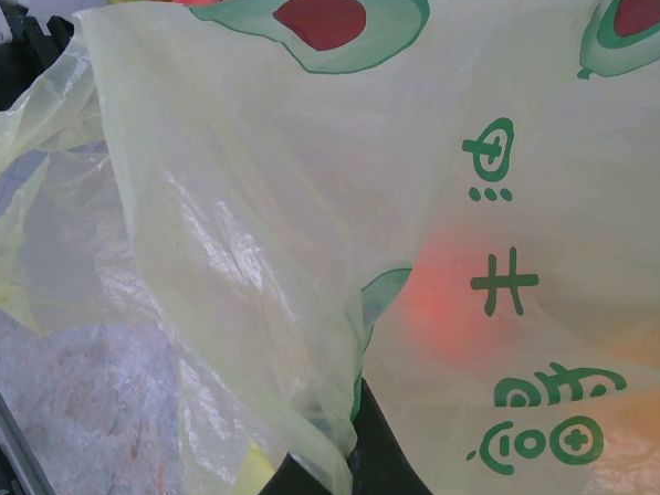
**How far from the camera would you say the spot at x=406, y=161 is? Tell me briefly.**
About 23.7 centimetres from the camera.

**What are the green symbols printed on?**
On the thin, translucent plastic bag.

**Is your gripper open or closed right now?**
My gripper looks closed, with thin material pinched between its dark fingers.

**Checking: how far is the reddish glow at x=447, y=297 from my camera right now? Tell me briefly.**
Estimated at 23.2 centimetres.

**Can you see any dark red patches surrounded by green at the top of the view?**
Yes, there are dark red patches with green around them at the top.

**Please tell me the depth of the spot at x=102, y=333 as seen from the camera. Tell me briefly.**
Close to 43.6 centimetres.

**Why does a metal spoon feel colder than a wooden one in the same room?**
Metal conducts heat away from your hand faster than wood does.

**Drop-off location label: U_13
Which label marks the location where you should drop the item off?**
The drop-off location is labelled U_13.

